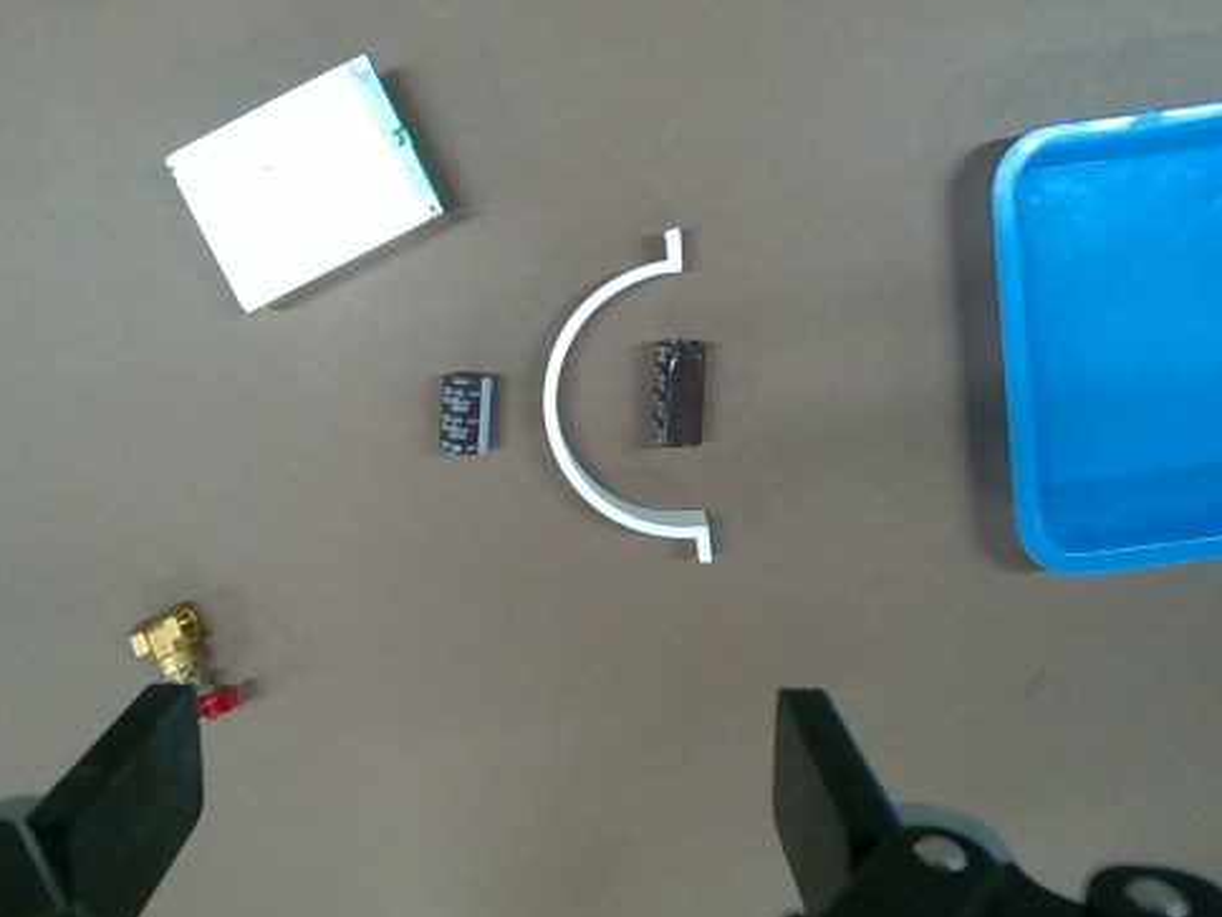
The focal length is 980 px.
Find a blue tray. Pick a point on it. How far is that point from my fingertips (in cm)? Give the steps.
Where the fingertips would meet: pixel (487, 742), depth: about 16.4 cm
Blue tray: pixel (1172, 246), depth: about 57.8 cm
Ahead = object depth - fingertip depth = 57.8 - 16.4 = 41.4 cm
Right of the fingertips: about 38.2 cm
Down from the fingertips: about -13.7 cm
Distance = sqrt(ahead^2 + right^2 + down^2) = sqrt(41.4^2 + 38.2^2 + (-13.7)^2) = 58.0 cm
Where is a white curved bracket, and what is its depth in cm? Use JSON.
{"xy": [667, 524], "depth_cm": 58.9}
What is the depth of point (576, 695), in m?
0.627
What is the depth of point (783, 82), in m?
0.574
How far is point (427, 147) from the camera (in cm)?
58.5
